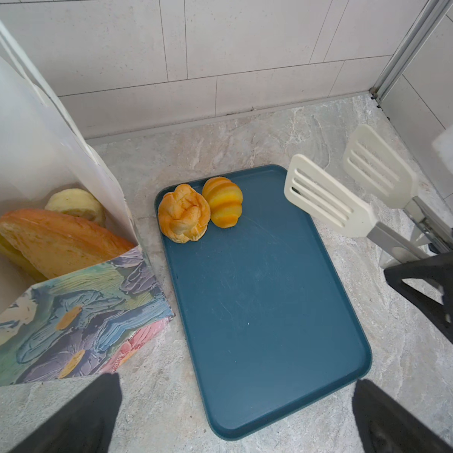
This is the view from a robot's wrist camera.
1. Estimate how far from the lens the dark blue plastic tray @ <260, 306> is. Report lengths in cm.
~41.0 cm.
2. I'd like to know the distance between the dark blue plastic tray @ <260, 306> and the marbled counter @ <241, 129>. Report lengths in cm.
~35.5 cm.
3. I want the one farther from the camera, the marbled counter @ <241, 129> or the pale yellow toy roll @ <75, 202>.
The marbled counter.
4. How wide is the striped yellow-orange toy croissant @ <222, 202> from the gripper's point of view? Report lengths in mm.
~60 mm.
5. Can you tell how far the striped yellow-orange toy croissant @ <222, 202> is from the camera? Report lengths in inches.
~16.7 in.
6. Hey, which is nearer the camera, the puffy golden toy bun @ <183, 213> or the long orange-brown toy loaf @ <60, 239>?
The long orange-brown toy loaf.
